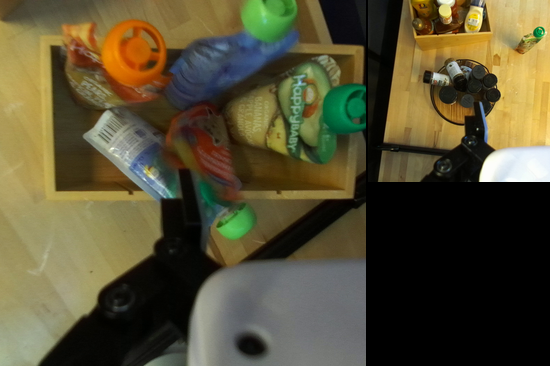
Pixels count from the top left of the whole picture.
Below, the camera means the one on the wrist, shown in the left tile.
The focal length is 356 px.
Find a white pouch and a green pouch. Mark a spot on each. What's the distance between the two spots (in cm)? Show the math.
White pouch: pixel (128, 146), depth ≈ 28.9 cm
Green pouch: pixel (277, 122), depth ≈ 28.5 cm
Offset in the image plane ≈ 12.1 cm
Depth offset = 28.9 - 28.5 = 0.4 cm
Total distance = √(offset in the image plane² + depth offset²) = √(12.1² + 0.4²) = 12.1 cm
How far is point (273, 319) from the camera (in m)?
0.068
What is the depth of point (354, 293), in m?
0.072
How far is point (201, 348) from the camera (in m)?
0.066
